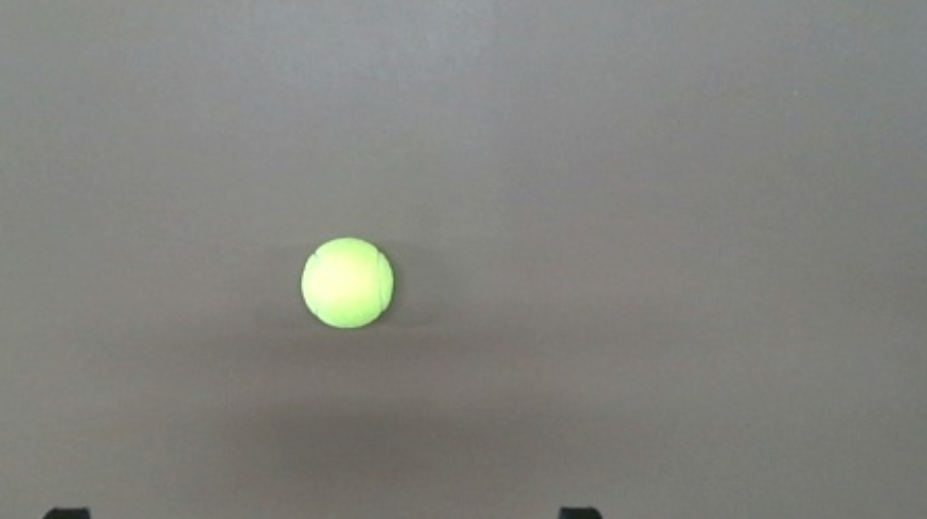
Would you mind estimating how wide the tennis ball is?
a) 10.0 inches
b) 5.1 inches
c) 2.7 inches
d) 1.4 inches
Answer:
c
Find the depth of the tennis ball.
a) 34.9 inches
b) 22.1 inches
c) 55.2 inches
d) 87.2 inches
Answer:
b
